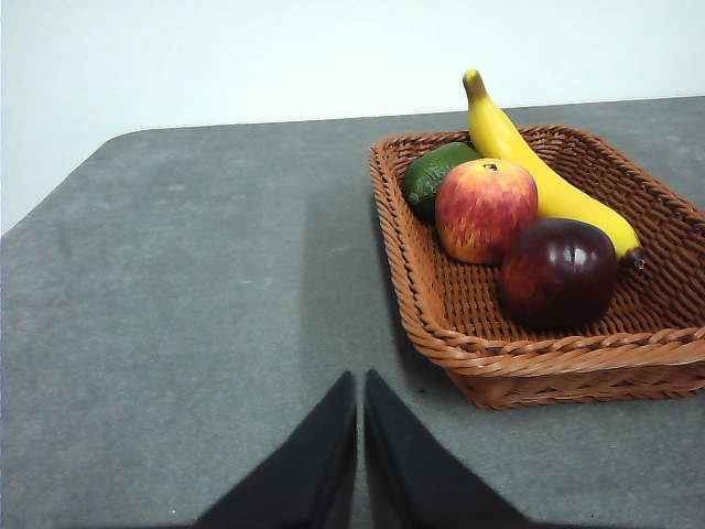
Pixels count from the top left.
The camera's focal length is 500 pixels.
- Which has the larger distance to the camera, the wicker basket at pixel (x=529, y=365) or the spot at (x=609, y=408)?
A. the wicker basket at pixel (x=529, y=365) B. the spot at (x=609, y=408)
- B
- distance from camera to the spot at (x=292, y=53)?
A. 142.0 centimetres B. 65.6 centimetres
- B
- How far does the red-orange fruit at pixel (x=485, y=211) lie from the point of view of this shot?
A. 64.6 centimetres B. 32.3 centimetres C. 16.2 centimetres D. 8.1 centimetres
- B
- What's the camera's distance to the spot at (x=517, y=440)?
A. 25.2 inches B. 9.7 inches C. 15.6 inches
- B
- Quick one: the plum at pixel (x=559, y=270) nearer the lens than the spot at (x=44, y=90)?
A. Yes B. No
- A
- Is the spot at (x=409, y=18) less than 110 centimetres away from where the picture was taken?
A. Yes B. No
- A
